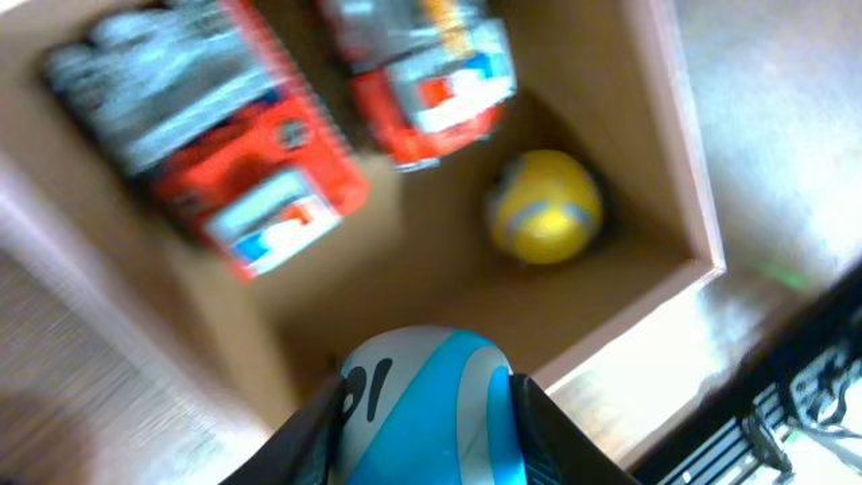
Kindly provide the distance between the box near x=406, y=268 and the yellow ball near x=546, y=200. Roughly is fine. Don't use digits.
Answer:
Nine centimetres.
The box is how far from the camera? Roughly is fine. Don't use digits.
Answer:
Twenty-four centimetres.
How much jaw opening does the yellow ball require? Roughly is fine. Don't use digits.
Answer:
Five centimetres.
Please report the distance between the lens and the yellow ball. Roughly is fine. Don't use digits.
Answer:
Twenty centimetres.
